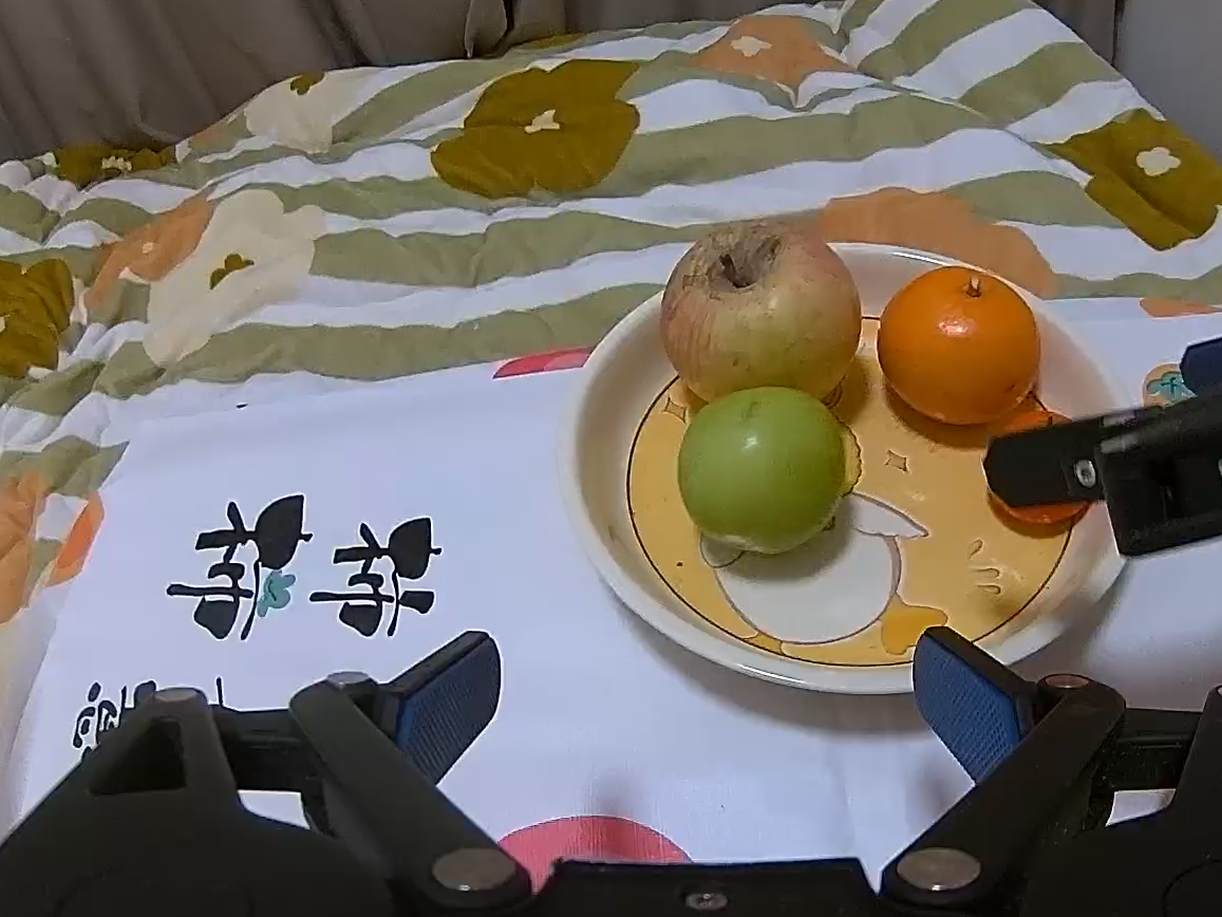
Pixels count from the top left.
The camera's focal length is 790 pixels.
**Question:** To grab the green apple at (760, 462) from the side while staying clear of the larger orange at (960, 338), approach from its right or left side, camera's view?
**Answer:** left

**Question:** Putting the larger orange at (960, 338) and the green apple at (760, 462) in a lunchbox without changing their sideways order in the image, on which side does the larger orange at (960, 338) end up: right or left?
**Answer:** right

**Question:** Left or right: which direction should I push the cream plate at (914, 553) to close its gap with the photo's centre line?
**Answer:** left

